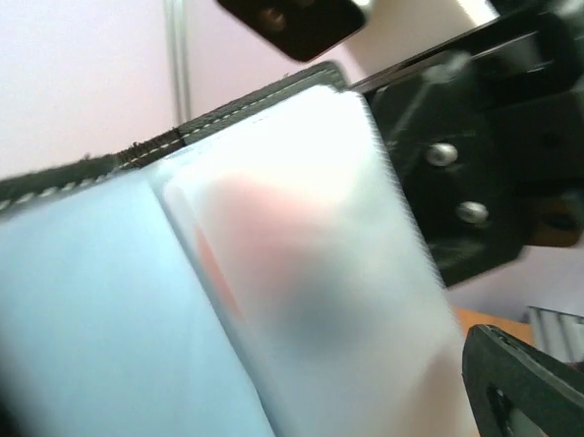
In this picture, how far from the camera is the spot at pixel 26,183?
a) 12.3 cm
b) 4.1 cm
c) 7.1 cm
c
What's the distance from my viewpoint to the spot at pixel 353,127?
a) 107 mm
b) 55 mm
a
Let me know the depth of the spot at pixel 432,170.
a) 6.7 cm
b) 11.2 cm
b
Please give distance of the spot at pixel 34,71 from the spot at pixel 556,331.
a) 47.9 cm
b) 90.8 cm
b
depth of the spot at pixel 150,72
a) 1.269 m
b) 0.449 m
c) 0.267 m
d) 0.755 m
d
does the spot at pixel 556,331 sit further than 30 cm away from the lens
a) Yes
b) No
a
